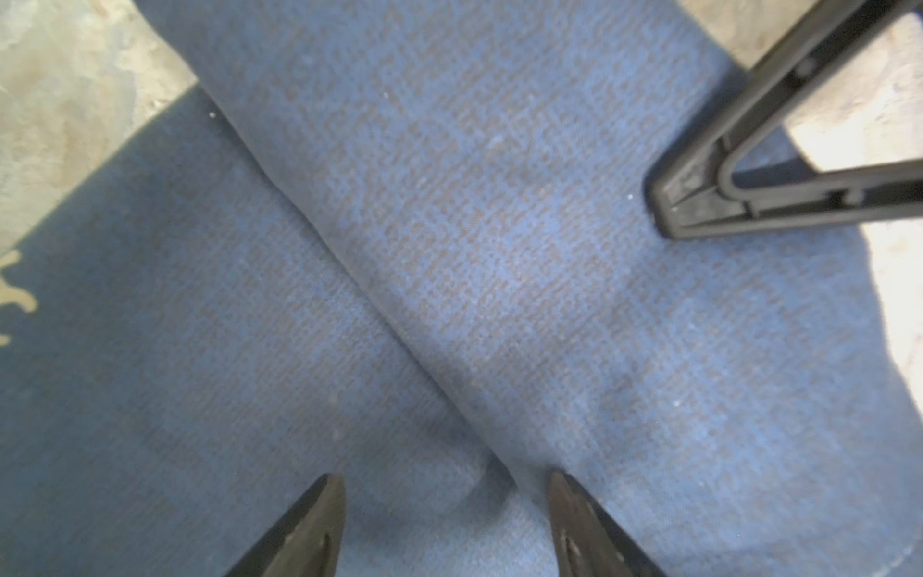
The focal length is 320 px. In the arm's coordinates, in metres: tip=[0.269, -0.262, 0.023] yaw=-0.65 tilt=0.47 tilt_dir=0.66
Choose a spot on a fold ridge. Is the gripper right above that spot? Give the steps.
Fold ridge: at (400, 319)
Going straight down, the gripper lands at: (449, 461)
Gap right in the picture ~ -0.015 m
Gap up in the picture ~ 0.044 m
Picture right, in the arm's axes = (cos(yaw), sin(yaw)) = (cos(-0.65), sin(-0.65)) = (0.796, -0.605)
Picture up, in the arm's axes = (-sin(yaw), cos(yaw)) = (0.605, 0.796)
Move = gap right * picture right + gap up * picture up = -0.015 * (0.796, -0.605) + 0.044 * (0.605, 0.796) = (0.015, 0.044) m
Target = tip + move = (0.269, -0.262) + (0.015, 0.044) = (0.284, -0.218) m
Distance to move = sqrt(0.015**2 + 0.044**2) = 0.046 m
Lined up (within 0.02 m)? 0.046 >= 0.02, so no
